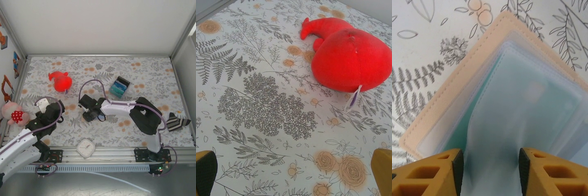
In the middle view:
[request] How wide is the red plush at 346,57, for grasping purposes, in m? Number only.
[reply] 0.099
